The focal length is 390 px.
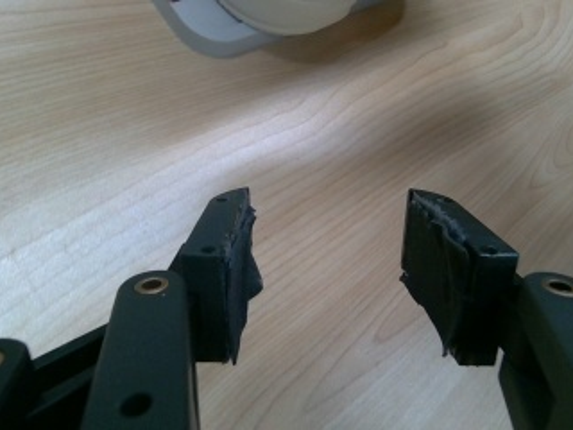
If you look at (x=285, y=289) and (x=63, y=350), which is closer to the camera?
(x=63, y=350)

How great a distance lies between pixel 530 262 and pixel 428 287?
0.706ft

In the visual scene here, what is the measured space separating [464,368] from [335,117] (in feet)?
0.521

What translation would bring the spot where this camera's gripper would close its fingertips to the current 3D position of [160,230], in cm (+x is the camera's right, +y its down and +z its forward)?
(-6.6, 0.5, 5.8)

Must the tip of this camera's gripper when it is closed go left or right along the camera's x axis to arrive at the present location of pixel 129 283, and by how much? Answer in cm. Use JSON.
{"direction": "left", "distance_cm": 4.0}

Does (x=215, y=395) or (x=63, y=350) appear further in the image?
(x=215, y=395)

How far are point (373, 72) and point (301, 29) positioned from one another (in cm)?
7.1

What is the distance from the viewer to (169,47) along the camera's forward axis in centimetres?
20.1

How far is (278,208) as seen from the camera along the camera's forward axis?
19.6 cm

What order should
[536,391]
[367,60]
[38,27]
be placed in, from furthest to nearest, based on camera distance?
[367,60] → [38,27] → [536,391]

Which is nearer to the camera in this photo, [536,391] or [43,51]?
[536,391]

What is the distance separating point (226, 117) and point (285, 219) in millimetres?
61

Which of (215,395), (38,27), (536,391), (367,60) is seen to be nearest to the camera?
(536,391)

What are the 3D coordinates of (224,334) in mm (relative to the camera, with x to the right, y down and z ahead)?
(-13, 24, 79)

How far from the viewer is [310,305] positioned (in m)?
0.185

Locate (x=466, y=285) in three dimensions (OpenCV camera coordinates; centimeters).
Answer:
(3.5, 1.4, 7.6)

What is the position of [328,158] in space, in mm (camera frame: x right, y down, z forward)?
(24, -32, 220)

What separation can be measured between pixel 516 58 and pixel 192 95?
304 mm

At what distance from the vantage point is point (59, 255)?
0.150 m

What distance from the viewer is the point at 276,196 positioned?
0.198m

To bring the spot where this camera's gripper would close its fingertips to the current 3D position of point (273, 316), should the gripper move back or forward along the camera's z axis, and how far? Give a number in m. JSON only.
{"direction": "forward", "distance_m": 0.065}

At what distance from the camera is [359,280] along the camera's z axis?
0.201 metres

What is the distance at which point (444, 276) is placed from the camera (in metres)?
0.084

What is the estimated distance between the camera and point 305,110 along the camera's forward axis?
0.736 ft

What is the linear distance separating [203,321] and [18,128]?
0.447ft

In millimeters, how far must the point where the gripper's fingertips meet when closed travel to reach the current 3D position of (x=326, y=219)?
94

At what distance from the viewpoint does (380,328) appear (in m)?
0.197
